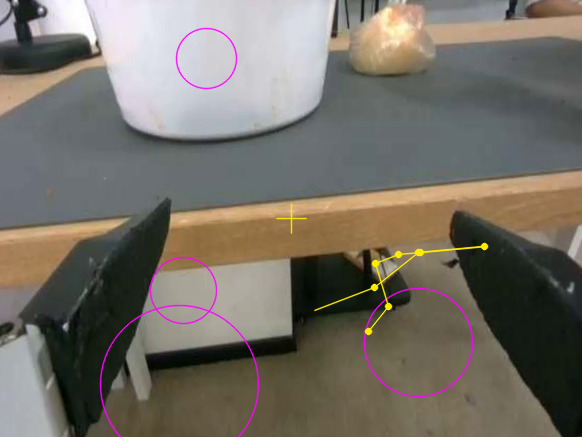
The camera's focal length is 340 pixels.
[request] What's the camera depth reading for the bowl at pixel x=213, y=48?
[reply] That's 245 mm.
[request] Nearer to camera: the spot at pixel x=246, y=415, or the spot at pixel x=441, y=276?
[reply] Should be the spot at pixel x=246, y=415.
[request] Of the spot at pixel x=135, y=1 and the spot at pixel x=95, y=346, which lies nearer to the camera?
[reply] The spot at pixel x=95, y=346 is closest.
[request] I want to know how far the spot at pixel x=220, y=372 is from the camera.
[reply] 1107 mm from the camera.
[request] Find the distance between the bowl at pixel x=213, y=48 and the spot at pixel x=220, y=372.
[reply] It's about 998 mm.
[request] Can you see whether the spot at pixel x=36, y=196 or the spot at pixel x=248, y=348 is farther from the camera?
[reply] I'd go with the spot at pixel x=248, y=348.
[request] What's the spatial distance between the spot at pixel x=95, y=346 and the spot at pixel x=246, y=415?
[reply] It comes to 1013 mm.
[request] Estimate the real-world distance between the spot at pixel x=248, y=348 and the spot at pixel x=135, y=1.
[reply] The distance is about 1017 mm.
